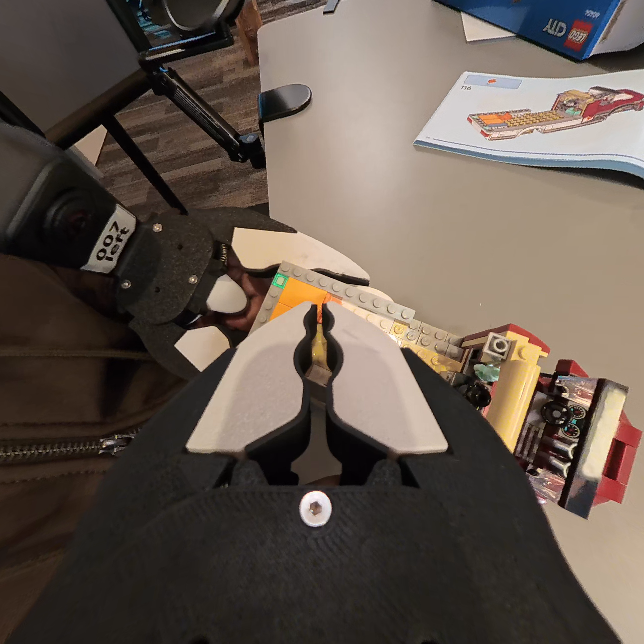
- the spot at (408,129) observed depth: 29cm
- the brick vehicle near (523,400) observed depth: 10cm
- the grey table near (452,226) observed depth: 23cm
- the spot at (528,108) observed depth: 26cm
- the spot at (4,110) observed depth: 35cm
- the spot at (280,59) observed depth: 40cm
